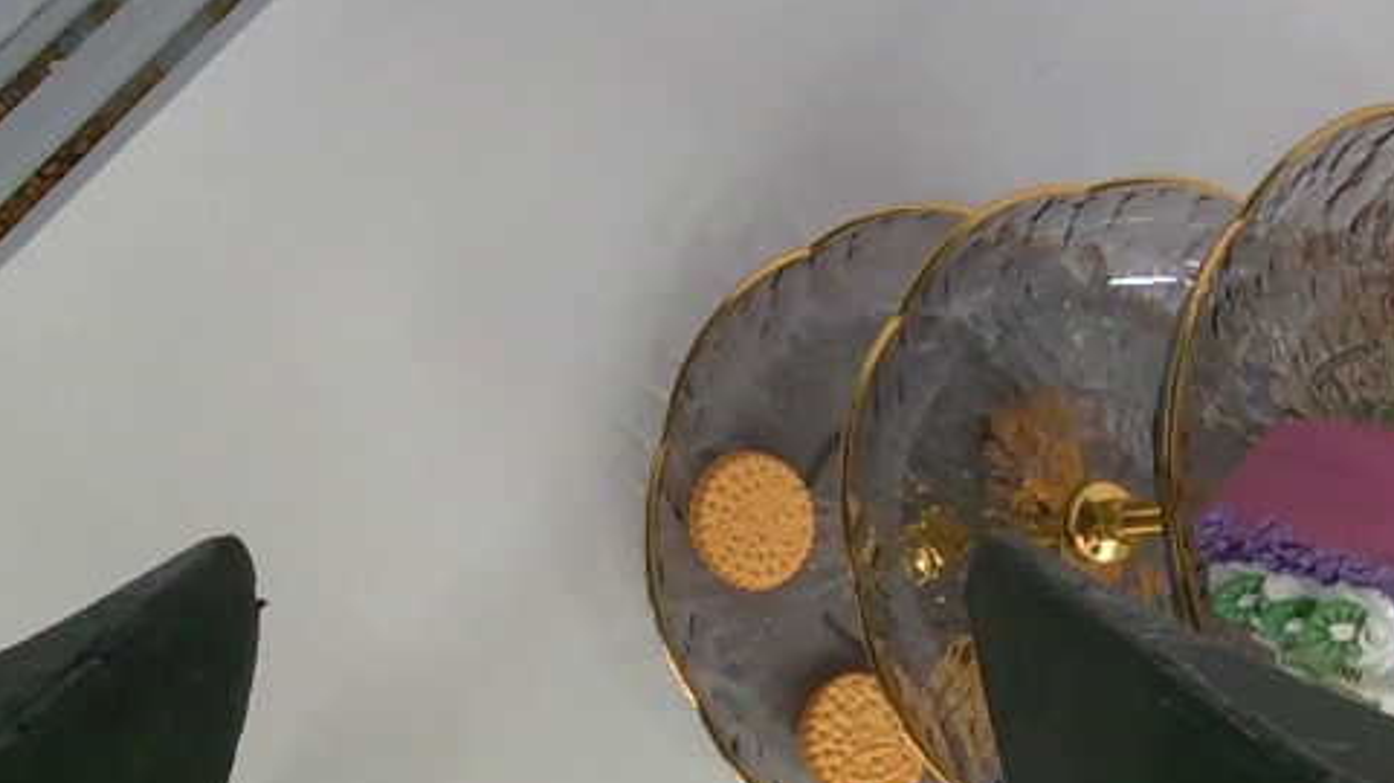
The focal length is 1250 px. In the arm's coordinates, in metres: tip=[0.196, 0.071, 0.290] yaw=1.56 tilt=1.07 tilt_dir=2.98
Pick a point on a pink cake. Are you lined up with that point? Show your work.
Pink cake: pixel (1357, 526)
Going straight down, the gripper lands at: (402, 603)
Gap right in the image: about 0.150 m
Gap up in the image: about 0.010 m
Image right, in the arm's axes = (cos(yaw), sin(yaw)) = (cos(1.56), sin(1.56)) = (0.011, 1.000)
Image up, in the arm's axes = (-sin(yaw), cos(yaw)) = (-1.000, 0.011)
Move = gap right * image right + gap up * image up = 0.150 * (0.011, 1.000) + 0.010 * (-1.000, 0.011) = (-0.008, 0.150) m
Target = tip + move = (0.196, 0.071) + (-0.008, 0.150) = (0.188, 0.221) m
Distance to move = sqrt((-0.008)^2 + 0.150^2) = 0.150 m
Lined up (within 0.02 m)? 0.150 >= 0.02, so no
